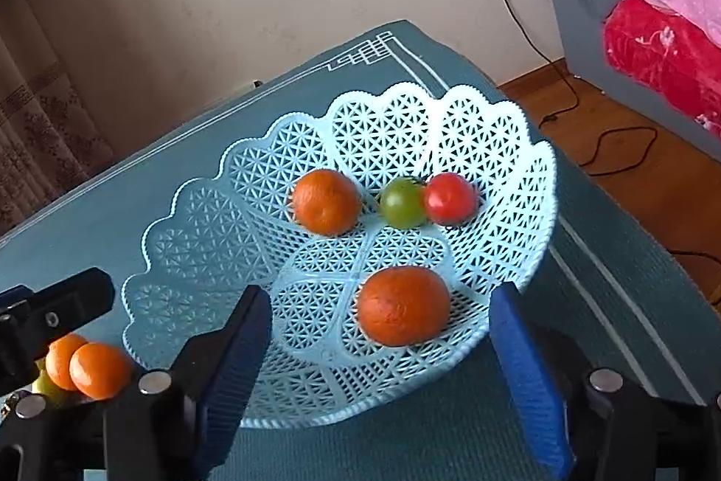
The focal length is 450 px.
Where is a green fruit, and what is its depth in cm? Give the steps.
Location: (403, 209)
Endpoints: (398, 177), (405, 229)
Span in pixels = √((405 − 398)² + (229 − 177)²) = 52 px
True span ≈ 2.8 cm
Distance = focal length × true span ÷ span in pixels = 450 × 2.8 ÷ 52 = 24.2 cm
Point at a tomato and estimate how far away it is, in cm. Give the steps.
Location: (452, 199)
Endpoints: (424, 199), (478, 199)
Span in pixels = 478 − 424 = 54 px
True span ≈ 2.8 cm
Distance = focal length × true span ÷ span in pixels = 450 × 2.8 ÷ 54 = 23.3 cm
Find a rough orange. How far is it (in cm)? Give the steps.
Location: (403, 306)
Endpoints: (356, 306), (450, 306)
Span in pixels = 450 − 356 = 94 px
True span ≈ 3.8 cm
Distance = focal length × true span ÷ span in pixels = 450 × 3.8 ÷ 94 = 18.2 cm
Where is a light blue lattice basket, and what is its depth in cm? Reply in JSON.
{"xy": [231, 233], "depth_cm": 26.9}
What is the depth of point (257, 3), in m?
1.368
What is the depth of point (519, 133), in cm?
21.1
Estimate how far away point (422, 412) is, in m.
0.168
